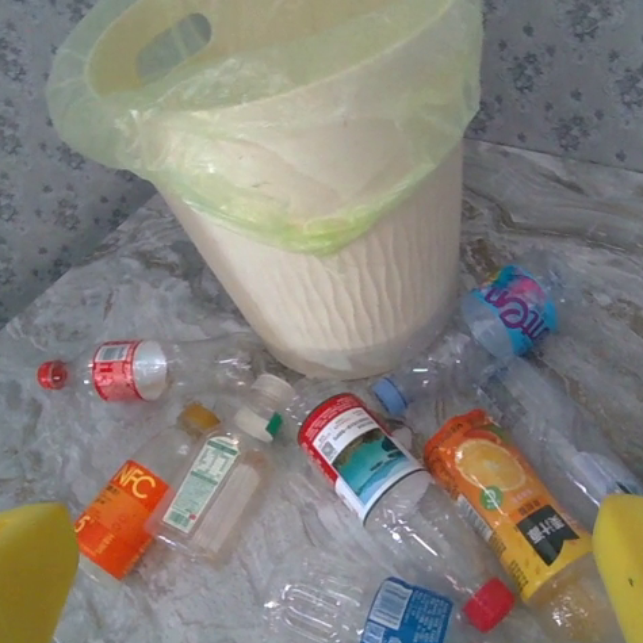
Relative to the end effector, the red-labelled bottle at (362, 458) falls on the right.
The lateral move that lines the hand up with the orange juice bottle at (506, 504) is 11.8cm right.
The approach depth from the fingertips to the orange juice bottle at (506, 504) is about 19.6cm.
